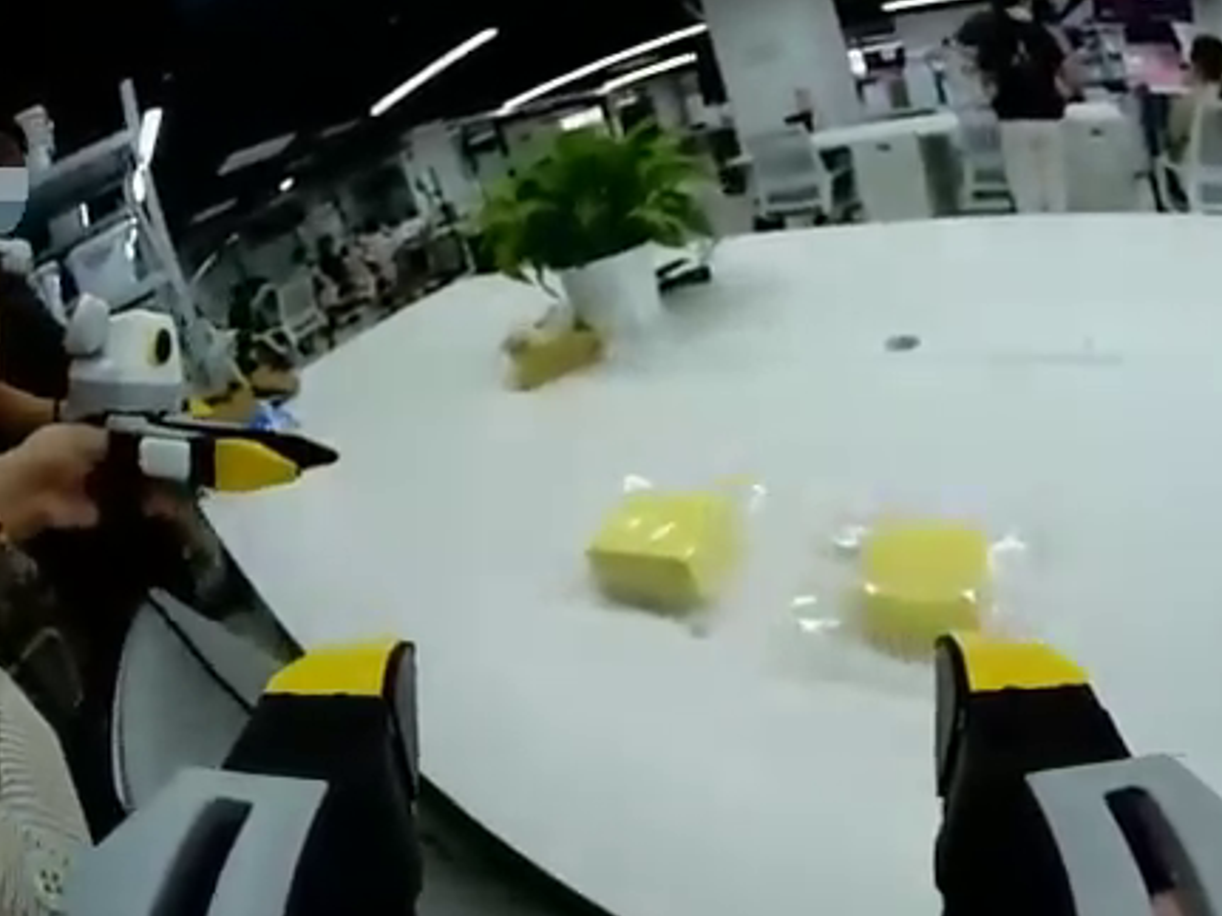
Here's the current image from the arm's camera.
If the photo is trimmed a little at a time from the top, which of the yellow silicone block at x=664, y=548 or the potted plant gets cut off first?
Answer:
the potted plant
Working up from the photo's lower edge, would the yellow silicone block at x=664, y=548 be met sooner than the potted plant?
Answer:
yes
